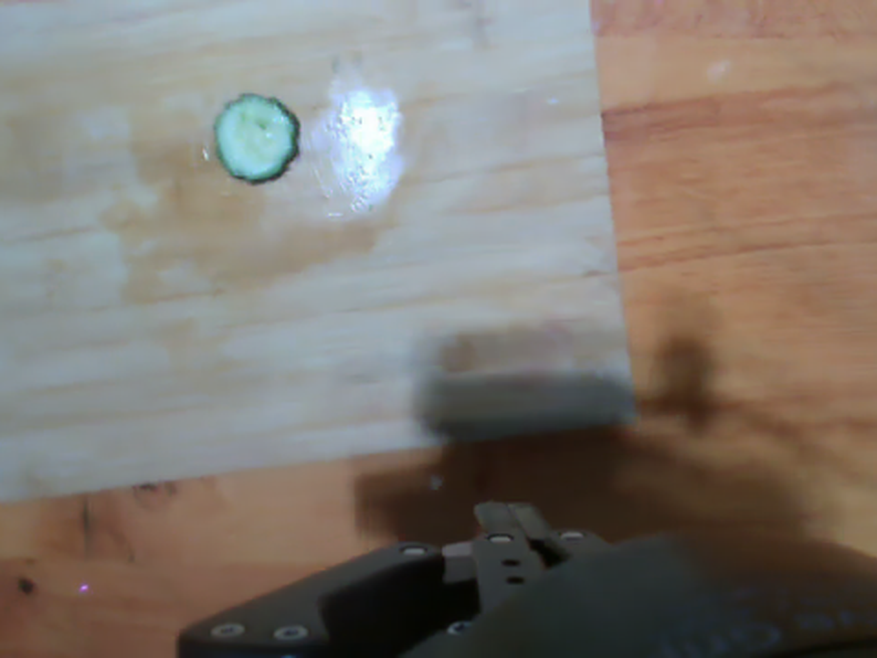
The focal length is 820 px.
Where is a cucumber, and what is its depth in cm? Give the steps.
Pixel: (258, 127)
Edge pixels: (230, 174), (279, 103)
Apparent size = sqrt((279 - 230)^2 + (174 - 103)^2) = 86 px
True size ≈ 4.0 cm
Distance from the camera = focal length * true size / apparent size = 820 * 4.0 / 86 = 38.1 cm
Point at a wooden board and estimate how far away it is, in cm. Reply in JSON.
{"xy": [214, 317], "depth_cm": 41.4}
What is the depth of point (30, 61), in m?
0.402
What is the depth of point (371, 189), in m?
0.401
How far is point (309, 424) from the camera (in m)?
0.420
